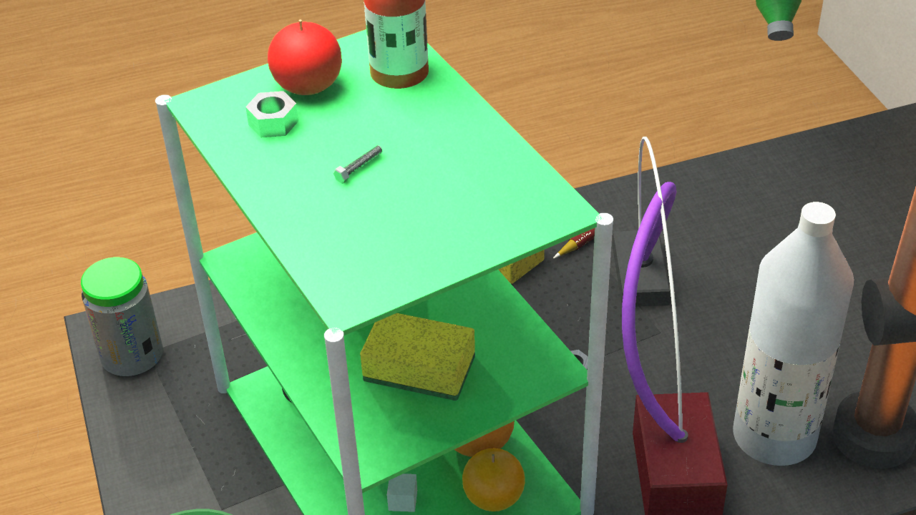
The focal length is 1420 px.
Operator: Please report the distance between the lens and the bolt at (x=356, y=164).
a: 2.46 m b: 0.59 m c: 1.21 m
Robot: c
Operator: How far away does the jar at (x=121, y=316) sit from the point where this was shot?
a: 1.52 m b: 2.20 m
Robot: a
Operator: Give me the direct distance from the jar at (x=121, y=316) to the bolt at (x=356, y=164).
a: 0.44 m b: 0.26 m c: 0.16 m
Robot: a
Operator: How far does the camera sit from the nut at (x=272, y=114)?
a: 0.57 m b: 1.24 m
Robot: b
Operator: Is the distance from the camera to the spot at pixel (x=145, y=359) smaller than the distance from the camera to the bottle at (x=793, y=342)?
a: No b: Yes
Robot: a
Operator: Taking depth into account, what's the distance between the bottle at (x=793, y=342) and the spot at pixel (x=368, y=248)?
a: 1.35 m b: 0.78 m c: 0.45 m d: 0.26 m
Robot: c
